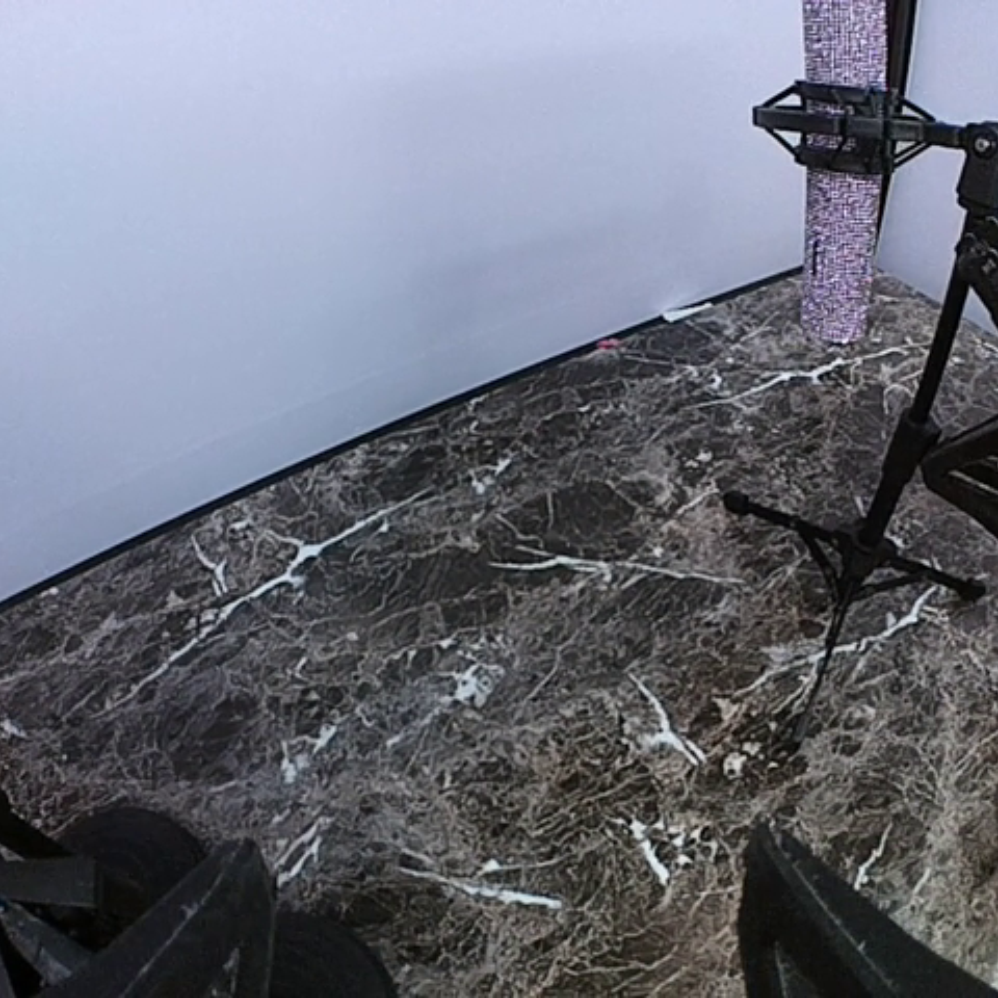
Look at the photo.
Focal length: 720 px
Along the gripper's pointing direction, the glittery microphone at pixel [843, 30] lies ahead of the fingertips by 24.8cm.
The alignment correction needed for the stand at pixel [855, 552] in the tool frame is 22.1cm right and 10.4cm down.
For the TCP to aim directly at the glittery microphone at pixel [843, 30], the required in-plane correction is 15.4cm right and 18.1cm up.
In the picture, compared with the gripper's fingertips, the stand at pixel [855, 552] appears higher.
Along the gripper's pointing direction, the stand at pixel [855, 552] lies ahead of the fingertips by 29.4cm.
